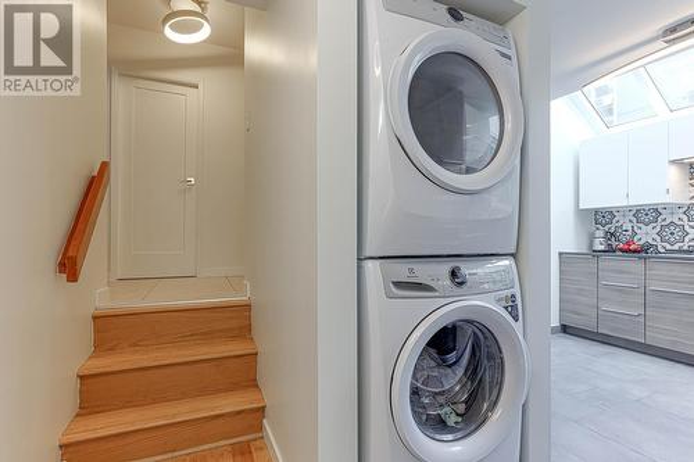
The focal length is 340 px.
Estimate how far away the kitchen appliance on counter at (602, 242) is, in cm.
391.4
